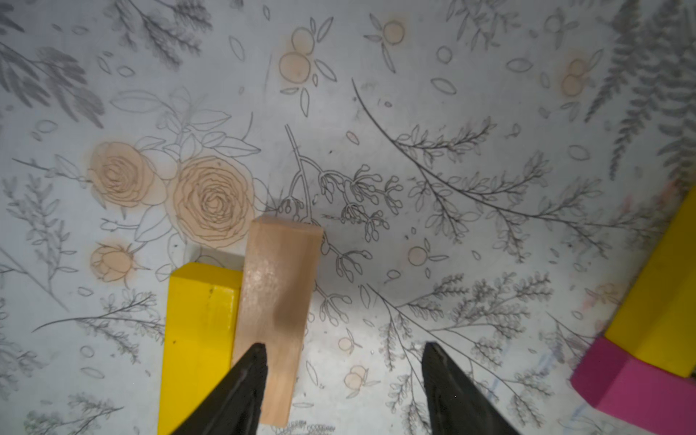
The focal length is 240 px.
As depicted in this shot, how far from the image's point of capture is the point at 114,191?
0.108m

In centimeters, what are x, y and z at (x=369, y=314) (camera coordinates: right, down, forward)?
(1.2, 4.5, 12.0)

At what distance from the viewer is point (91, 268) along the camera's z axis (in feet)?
0.373

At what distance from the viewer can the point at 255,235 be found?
98 mm

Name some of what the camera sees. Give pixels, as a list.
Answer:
- magenta block (636, 388)

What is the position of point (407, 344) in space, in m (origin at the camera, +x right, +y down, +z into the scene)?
(0.032, 0.060, 0.123)

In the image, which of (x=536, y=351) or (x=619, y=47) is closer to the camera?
(x=619, y=47)

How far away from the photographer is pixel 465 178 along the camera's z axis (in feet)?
0.357

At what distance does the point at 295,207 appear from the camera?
110 mm

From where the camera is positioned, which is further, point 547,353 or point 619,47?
point 547,353

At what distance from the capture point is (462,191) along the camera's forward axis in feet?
0.361

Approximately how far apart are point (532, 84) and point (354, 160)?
80mm

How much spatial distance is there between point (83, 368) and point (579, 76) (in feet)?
0.865

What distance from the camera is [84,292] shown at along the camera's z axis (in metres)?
0.116

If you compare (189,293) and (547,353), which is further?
(547,353)

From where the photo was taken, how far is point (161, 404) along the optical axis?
0.111 m

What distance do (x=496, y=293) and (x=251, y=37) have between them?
0.153 meters

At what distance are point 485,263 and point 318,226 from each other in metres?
0.081
